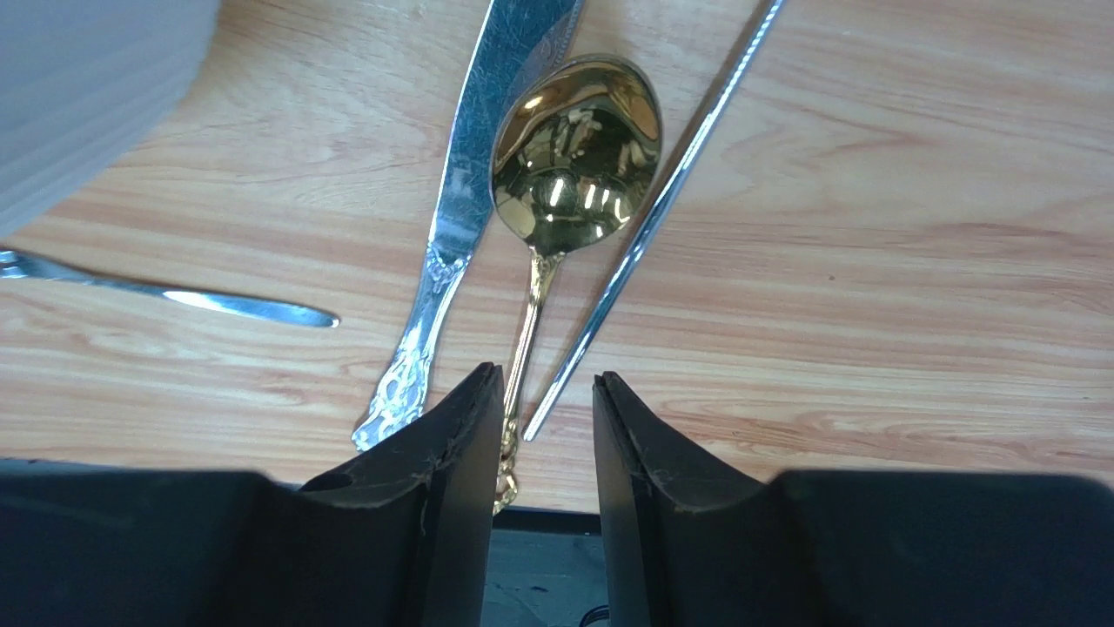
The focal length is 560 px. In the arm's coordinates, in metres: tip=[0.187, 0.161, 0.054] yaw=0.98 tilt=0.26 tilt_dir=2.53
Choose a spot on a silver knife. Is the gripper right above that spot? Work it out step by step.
Silver knife: at (459, 222)
Spot straight below the gripper: (548, 288)
Offset right in the picture ≈ -0.027 m
Offset up in the picture ≈ 0.025 m
Picture right, in the arm's axes = (cos(yaw), sin(yaw)) = (cos(0.98), sin(0.98)) = (0.557, 0.830)
Picture up, in the arm's axes = (-sin(yaw), cos(yaw)) = (-0.830, 0.557)
Move = offset right × picture right + offset up × picture up = -0.027 × (0.557, 0.830) + 0.025 × (-0.830, 0.557) = (-0.036, -0.008) m
Goal = tip + move = (0.187, 0.161) + (-0.036, -0.008) = (0.151, 0.153) m
Length of the move = √((-0.036)² + (-0.008)²) = 0.037 m
Lined up (within 0.02 m)? 0.037 ≥ 0.02, so no
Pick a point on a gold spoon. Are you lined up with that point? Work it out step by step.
Gold spoon: at (576, 144)
Spot straight below the gripper: (548, 288)
Offset right in the picture ≈ 0.008 m
Offset up in the picture ≈ 0.057 m
Picture right, in the arm's axes = (cos(yaw), sin(yaw)) = (cos(0.98), sin(0.98)) = (0.557, 0.830)
Picture up, in the arm's axes = (-sin(yaw), cos(yaw)) = (-0.830, 0.557)
Move = offset right × picture right + offset up × picture up = 0.008 × (0.557, 0.830) + 0.057 × (-0.830, 0.557) = (-0.043, 0.038) m
Goal = tip + move = (0.187, 0.161) + (-0.043, 0.038) = (0.144, 0.199) m
Length of the move = √((-0.043)² + 0.038²) = 0.057 m
Lined up (within 0.02 m)? 0.057 ≥ 0.02, so no
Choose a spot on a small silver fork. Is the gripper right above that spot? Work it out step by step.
Small silver fork: at (171, 297)
Spot straight below the gripper: (548, 288)
Offset right in the picture ≈ -0.127 m
Offset up in the picture ≈ -0.002 m
Picture right, in the arm's axes = (cos(yaw), sin(yaw)) = (cos(0.98), sin(0.98)) = (0.557, 0.830)
Picture up, in the arm's axes = (-sin(yaw), cos(yaw)) = (-0.830, 0.557)
Move = offset right × picture right + offset up × picture up = -0.127 × (0.557, 0.830) + (-0.002) × (-0.830, 0.557) = (-0.069, -0.107) m
Goal = tip + move = (0.187, 0.161) + (-0.069, -0.107) = (0.118, 0.054) m
Length of the move = √((-0.069)² + (-0.107)²) = 0.127 m
Lined up (within 0.02 m)? 0.127 ≥ 0.02, so no
